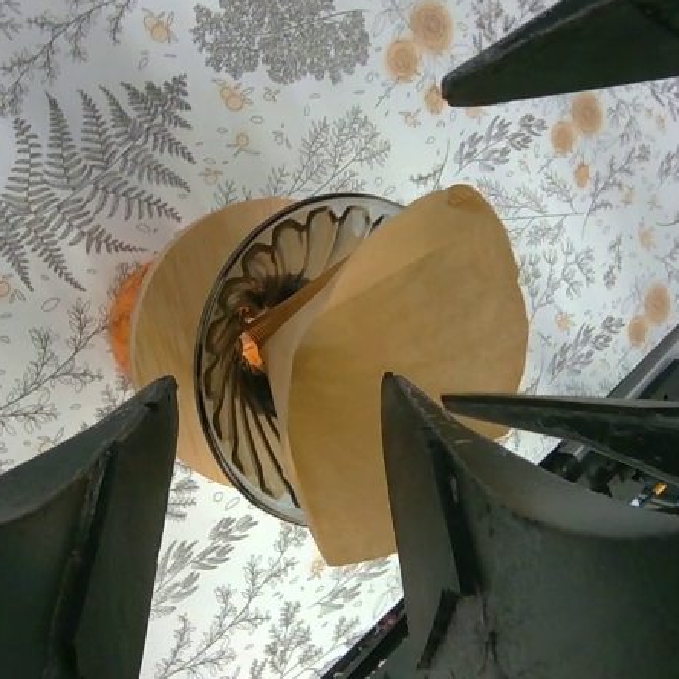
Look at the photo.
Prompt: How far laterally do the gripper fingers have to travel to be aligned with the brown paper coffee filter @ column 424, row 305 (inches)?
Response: My estimate is 2.0 inches to the right.

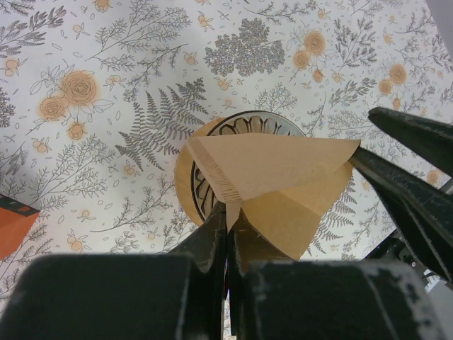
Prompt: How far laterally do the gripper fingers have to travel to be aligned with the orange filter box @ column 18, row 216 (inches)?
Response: My estimate is 8.9 inches to the left.

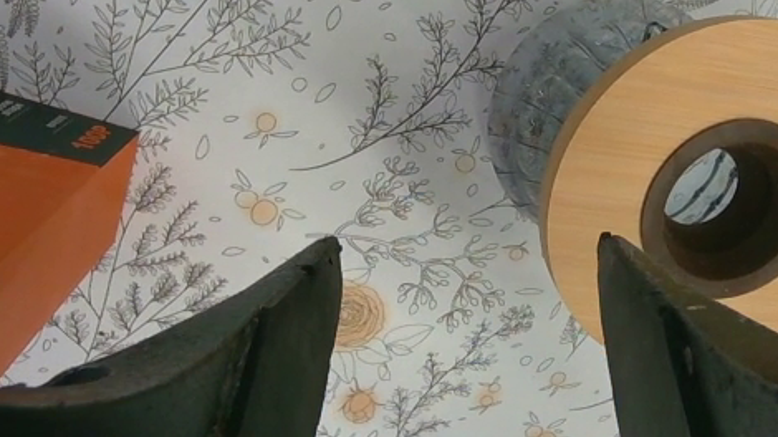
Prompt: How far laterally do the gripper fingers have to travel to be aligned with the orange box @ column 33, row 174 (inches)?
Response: My estimate is 5.7 inches to the left.

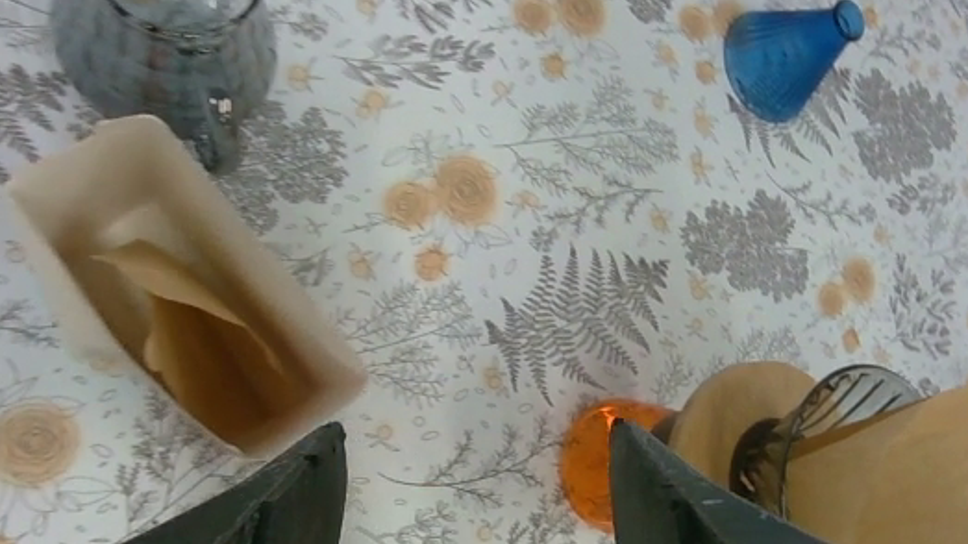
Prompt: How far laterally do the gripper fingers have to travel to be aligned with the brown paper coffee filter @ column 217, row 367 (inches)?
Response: My estimate is 5.1 inches to the left.

